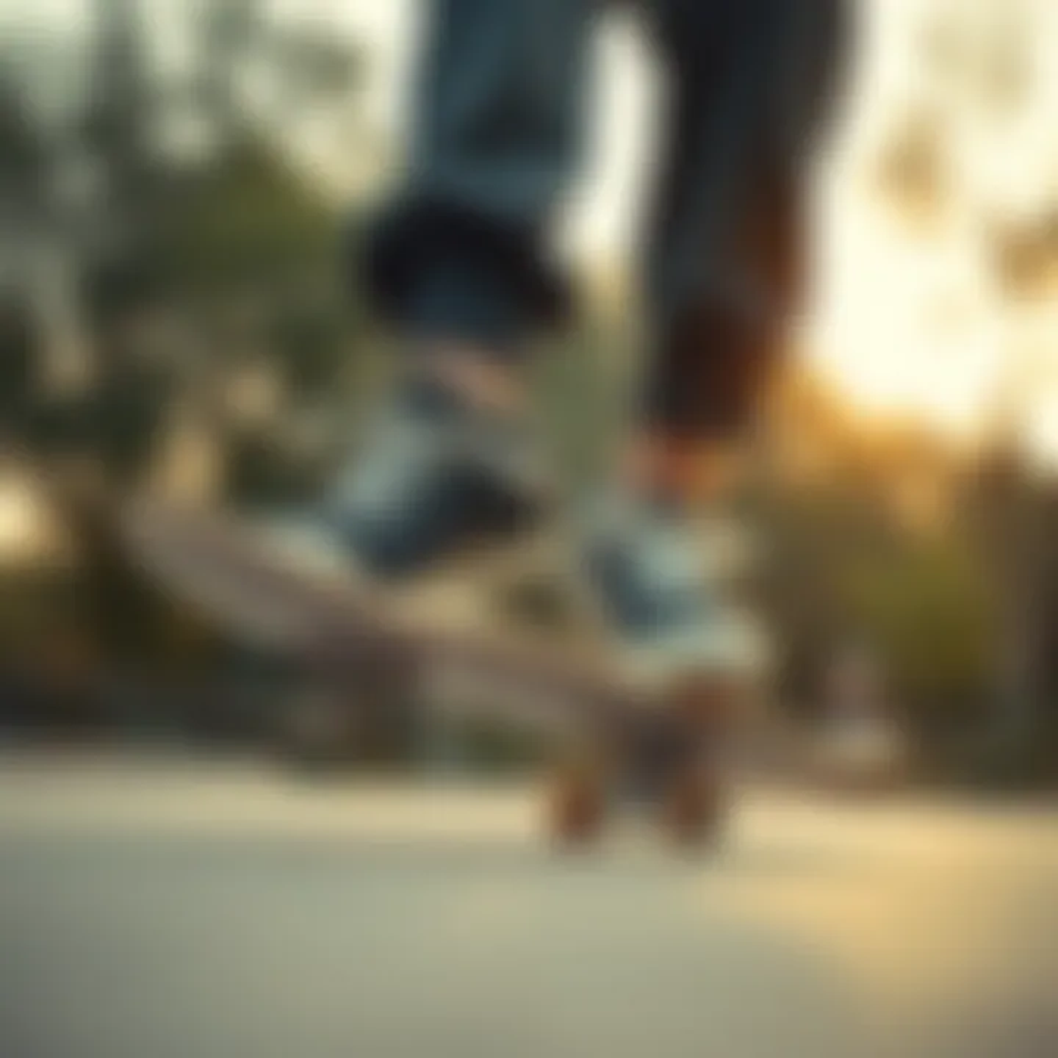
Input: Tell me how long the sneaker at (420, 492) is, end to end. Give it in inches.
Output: 10.8 in.
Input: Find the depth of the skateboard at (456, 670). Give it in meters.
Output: Roughly 3.418 m.
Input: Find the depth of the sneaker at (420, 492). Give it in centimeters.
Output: 344.3 cm or so.
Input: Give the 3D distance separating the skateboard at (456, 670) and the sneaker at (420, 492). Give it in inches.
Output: 7.2 in or so.
